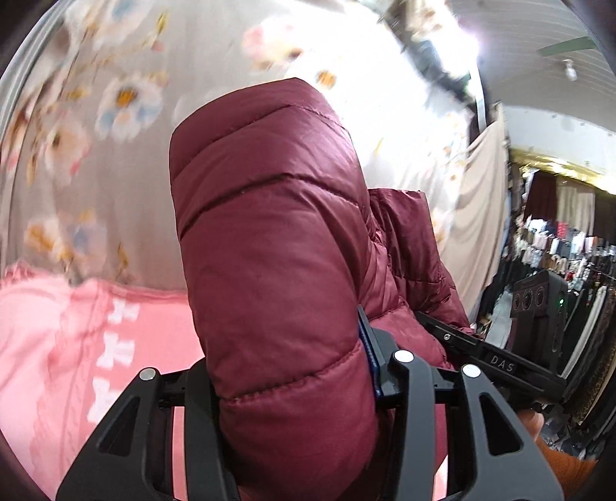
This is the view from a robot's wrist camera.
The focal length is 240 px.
(1) Tell me how far into the scene the point at <300, 379> sits, measured from the camera. Measure in cm.
Solution: 6.5 cm
(2) Is the point at <359, 416> or the point at <471, 259> the nearer one?
Solution: the point at <359, 416>
(3) I need to know: is the point at <316, 197> nearer the camera than the point at <432, 426> is? Reply YES or NO.
Solution: NO
(4) What's the camera depth reading for the point at <219, 318> (cm)?
Solution: 7.0 cm
(5) Using depth, how far is the point at <471, 259> from the point at <300, 379> (cm)?
Solution: 131.8 cm
